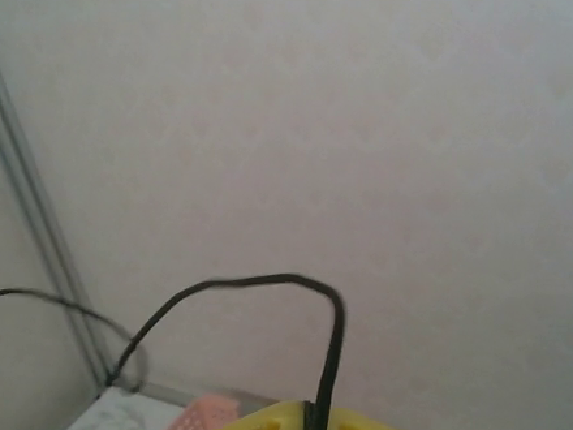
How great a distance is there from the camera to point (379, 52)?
0.434 m

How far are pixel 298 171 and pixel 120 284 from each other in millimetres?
399

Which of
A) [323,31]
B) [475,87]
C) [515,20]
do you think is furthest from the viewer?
[323,31]

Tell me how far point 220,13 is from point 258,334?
39.9 centimetres

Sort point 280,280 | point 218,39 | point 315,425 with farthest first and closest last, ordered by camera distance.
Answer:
point 280,280, point 218,39, point 315,425

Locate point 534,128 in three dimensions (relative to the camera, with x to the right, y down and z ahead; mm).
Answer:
(199, -69, 405)

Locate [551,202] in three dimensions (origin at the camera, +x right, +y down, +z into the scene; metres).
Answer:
(0.224, -0.011, 0.426)

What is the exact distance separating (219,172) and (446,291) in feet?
0.905

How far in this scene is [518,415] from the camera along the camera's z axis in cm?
54.5

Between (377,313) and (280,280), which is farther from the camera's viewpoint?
(280,280)

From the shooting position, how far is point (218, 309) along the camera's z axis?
69.9 centimetres

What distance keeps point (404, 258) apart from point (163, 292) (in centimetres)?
37.7

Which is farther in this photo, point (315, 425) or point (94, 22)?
point (94, 22)

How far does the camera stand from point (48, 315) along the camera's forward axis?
0.827 m

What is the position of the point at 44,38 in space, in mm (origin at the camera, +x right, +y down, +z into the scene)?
(-286, -209, 624)

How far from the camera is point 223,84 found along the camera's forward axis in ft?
1.717

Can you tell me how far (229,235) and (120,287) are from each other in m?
0.265

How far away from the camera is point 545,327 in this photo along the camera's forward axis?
0.483 m

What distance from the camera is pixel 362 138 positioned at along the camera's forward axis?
478mm

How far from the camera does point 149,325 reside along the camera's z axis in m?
0.784

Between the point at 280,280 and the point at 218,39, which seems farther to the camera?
the point at 280,280

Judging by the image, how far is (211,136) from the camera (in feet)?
1.843

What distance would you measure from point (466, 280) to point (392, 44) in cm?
23.5
